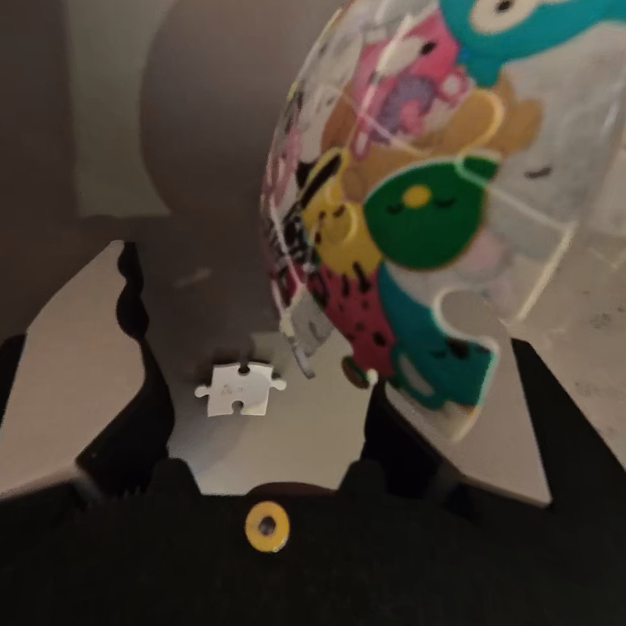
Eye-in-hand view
Estimate the distance between the camera and the ball located at column 450, row 141.
4.0 centimetres
Distance of the surface at column 334, row 393 from the lens?
18.6 centimetres
Please give distance of the ball located at column 450, row 141 from the surface at column 336, row 307.
3.1 centimetres
So how far away from us is the surface at column 348, row 555 in this picture?
5.1 centimetres
When you look at this picture and think about how far things are from the camera, which would you say is nearer, the surface at column 113, row 356 or the surface at column 47, row 40?
the surface at column 113, row 356
Roughly how far is the surface at column 334, row 393 from the surface at column 47, row 40 in the actual scene?
17.7 centimetres
Pick the farther one: the surface at column 597, row 383 or the surface at column 336, row 307.
the surface at column 597, row 383
Work out how far the surface at column 98, row 39 is from the camera's viewpoint.
10.1 centimetres
